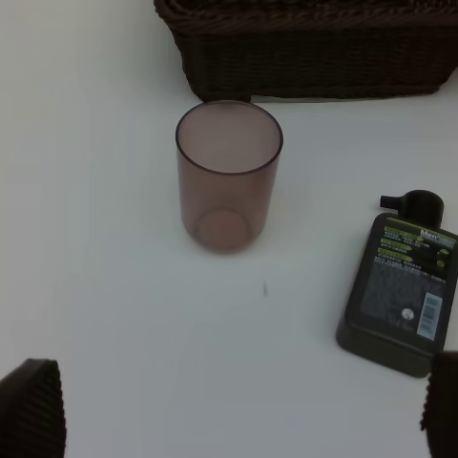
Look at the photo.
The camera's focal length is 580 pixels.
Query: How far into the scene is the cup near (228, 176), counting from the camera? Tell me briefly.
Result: 13.9 inches or so.
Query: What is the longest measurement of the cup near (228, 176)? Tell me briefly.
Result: Around 4.3 inches, longest side.
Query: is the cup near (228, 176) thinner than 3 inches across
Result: Yes.
